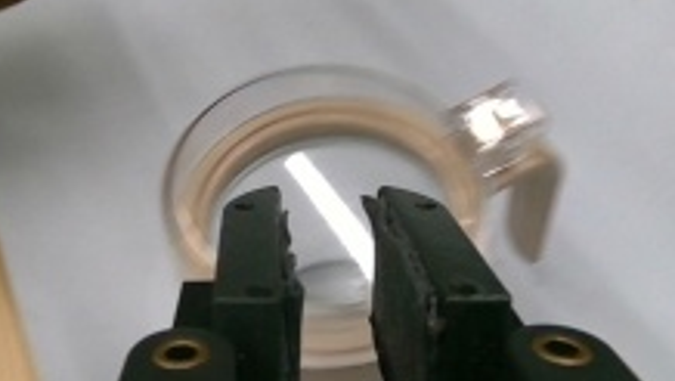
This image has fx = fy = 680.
Give me the range from the camera to the surface at (85, 1). [millimeters]
=> 359 mm
Which one is more in the foreground, the surface at (592, 295) or the surface at (667, 88)?
=> the surface at (592, 295)
Estimate the distance between the camera and the surface at (648, 97). [millimeters]
=> 302 mm
Is the separation between the surface at (586, 137) and the camera under 120 mm? Write 1 for yes and 0 for no.
=> 0
